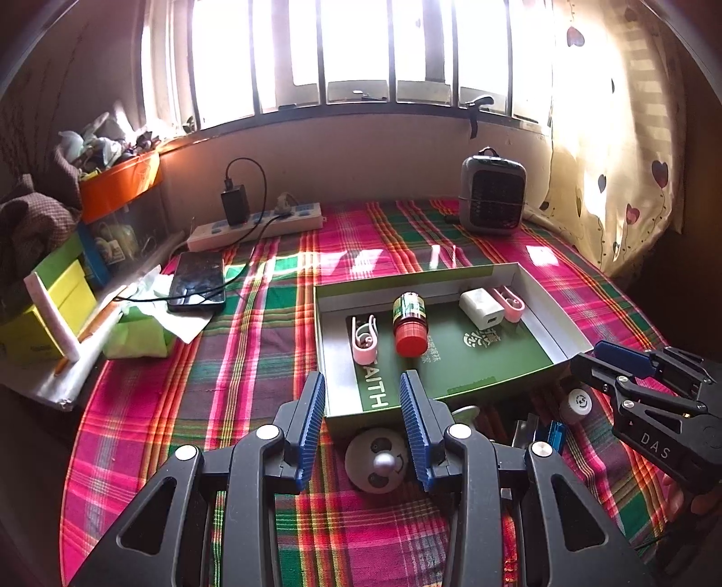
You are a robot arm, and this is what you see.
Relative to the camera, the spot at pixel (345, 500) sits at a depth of 14.9 centimetres.
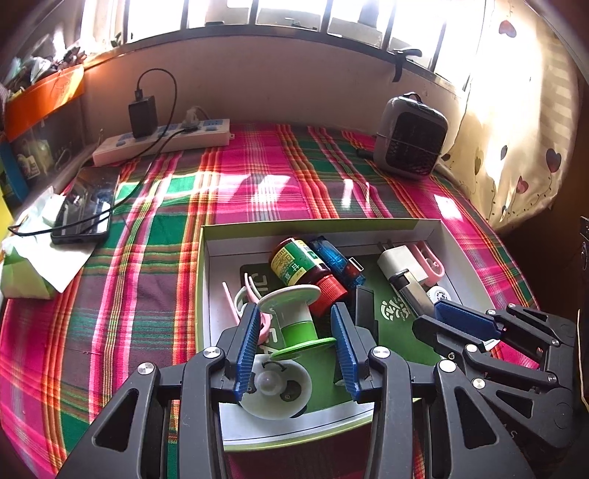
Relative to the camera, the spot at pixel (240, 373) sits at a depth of 7.1 centimetres.
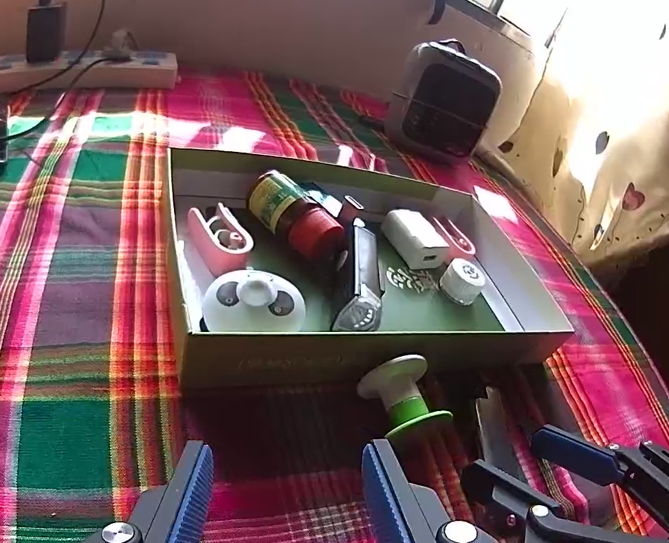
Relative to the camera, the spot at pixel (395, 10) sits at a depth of 52.6 centimetres.
